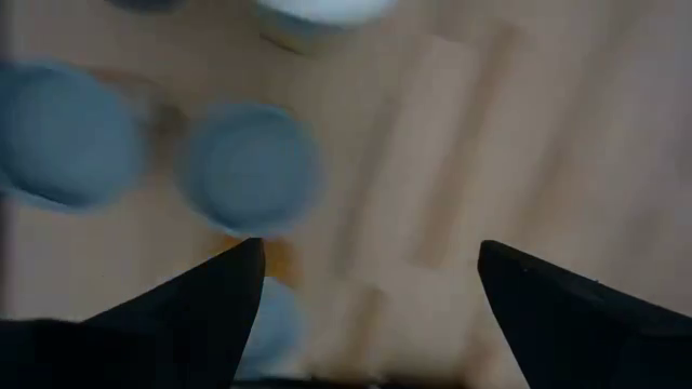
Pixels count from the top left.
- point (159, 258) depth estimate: 0.221 meters
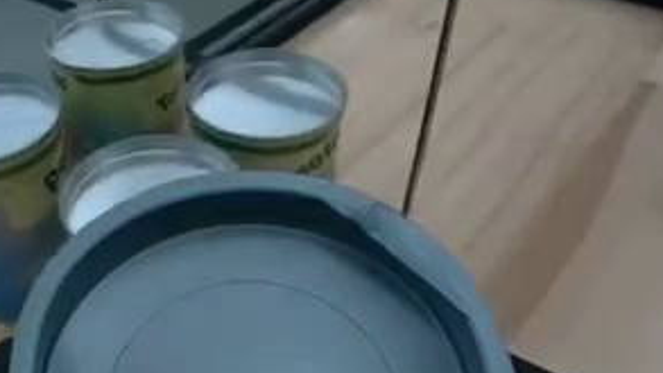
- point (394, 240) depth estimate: 0.100 meters
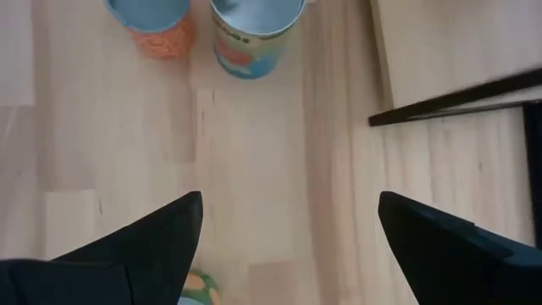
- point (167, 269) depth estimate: 0.076 meters
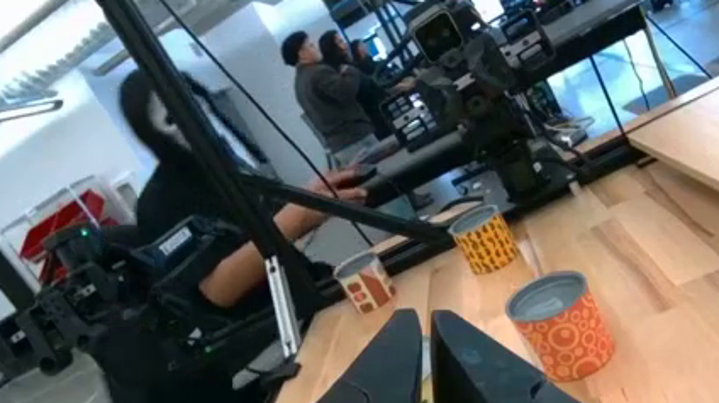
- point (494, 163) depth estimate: 0.743 meters
